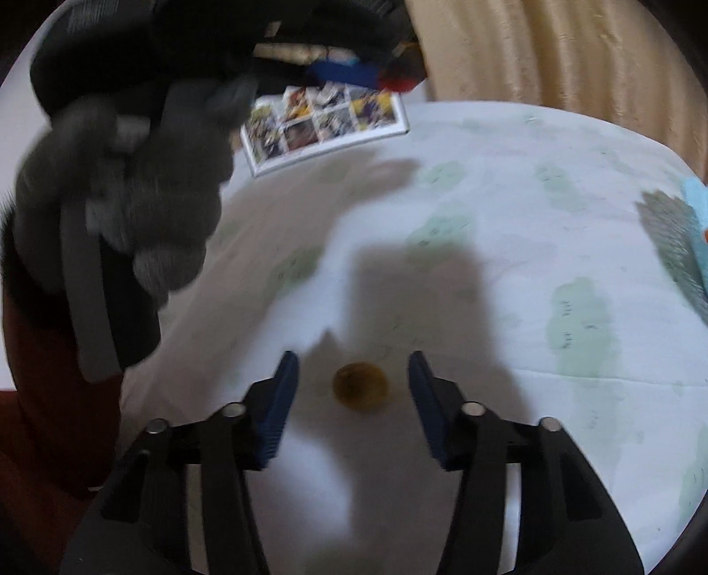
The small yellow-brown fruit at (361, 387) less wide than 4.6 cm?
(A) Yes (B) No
(A) Yes
